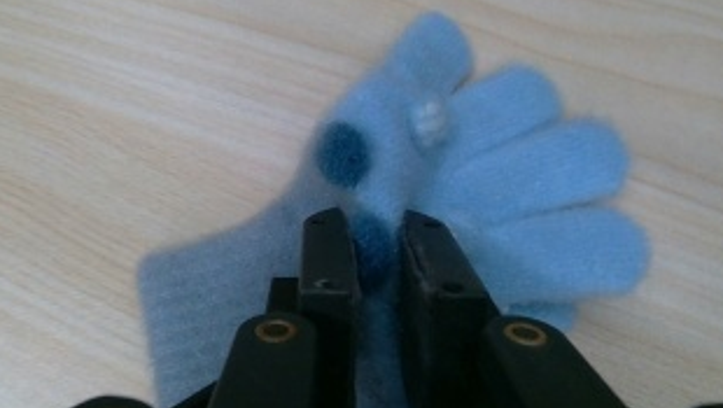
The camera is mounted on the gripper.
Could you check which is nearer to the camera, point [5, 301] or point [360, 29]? point [5, 301]
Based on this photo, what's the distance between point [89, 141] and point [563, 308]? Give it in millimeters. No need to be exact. about 114 mm
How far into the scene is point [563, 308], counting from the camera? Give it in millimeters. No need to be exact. about 96 mm
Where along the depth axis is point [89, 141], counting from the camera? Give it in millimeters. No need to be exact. about 121 mm
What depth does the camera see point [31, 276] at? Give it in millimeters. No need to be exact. about 112 mm
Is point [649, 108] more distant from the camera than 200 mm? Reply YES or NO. NO
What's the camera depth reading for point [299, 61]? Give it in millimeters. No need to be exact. about 130 mm
